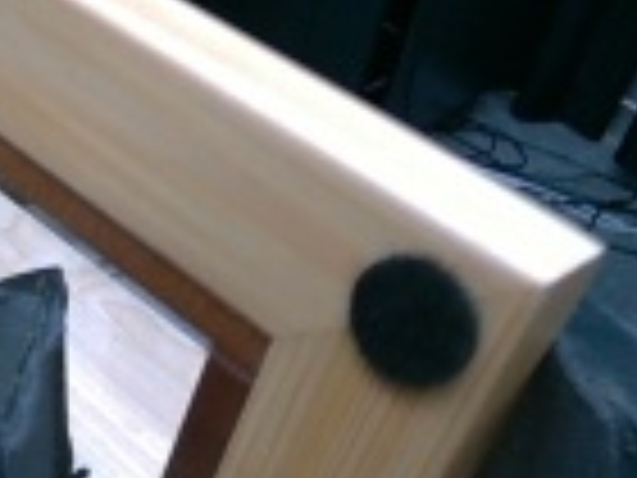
[INFO] the surface at (370, 411) depth estimate: 7.4cm.
[INFO] camera-to-surface at (461, 380) distance: 7.0cm.
[INFO] the surface at (602, 398) vs the surface at (393, 52) closest: The surface at (602, 398).
[INFO] less depth (the surface at (207, 220) vs the surface at (625, 229)): The surface at (207, 220).
